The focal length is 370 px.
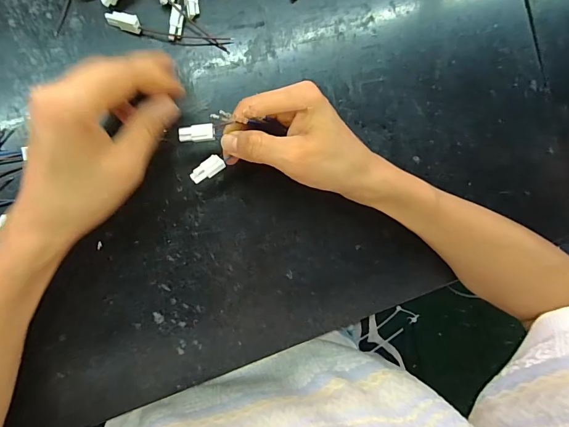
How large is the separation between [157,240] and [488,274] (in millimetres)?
275

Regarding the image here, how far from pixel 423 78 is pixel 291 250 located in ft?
0.625

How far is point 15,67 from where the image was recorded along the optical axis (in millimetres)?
279

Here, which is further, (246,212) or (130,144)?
(246,212)

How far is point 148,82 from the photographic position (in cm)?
23.3

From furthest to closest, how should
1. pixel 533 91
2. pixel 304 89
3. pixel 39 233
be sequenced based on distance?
pixel 533 91 > pixel 304 89 > pixel 39 233

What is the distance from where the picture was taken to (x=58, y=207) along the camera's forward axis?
0.689 ft

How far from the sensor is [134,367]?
0.311 m

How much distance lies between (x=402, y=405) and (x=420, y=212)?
0.483 ft

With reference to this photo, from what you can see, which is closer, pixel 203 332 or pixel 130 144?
pixel 130 144

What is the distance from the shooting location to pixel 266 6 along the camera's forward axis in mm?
304

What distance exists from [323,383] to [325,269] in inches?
3.75

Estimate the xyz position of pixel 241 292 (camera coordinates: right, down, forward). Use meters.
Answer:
(-0.037, 0.067, 0.316)

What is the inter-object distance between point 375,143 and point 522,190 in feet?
0.499

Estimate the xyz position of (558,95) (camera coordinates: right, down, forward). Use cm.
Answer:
(25.8, -11.0, 34.8)

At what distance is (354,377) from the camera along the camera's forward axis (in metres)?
0.322

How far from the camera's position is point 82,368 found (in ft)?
1.001

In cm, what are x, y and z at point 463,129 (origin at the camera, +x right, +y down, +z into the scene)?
(16.3, -7.7, 33.7)

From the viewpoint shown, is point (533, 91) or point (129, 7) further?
point (533, 91)

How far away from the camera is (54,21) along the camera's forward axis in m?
0.282

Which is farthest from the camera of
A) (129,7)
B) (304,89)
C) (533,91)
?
(533,91)

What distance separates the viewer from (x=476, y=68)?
33.3 cm

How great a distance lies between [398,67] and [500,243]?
6.63 inches
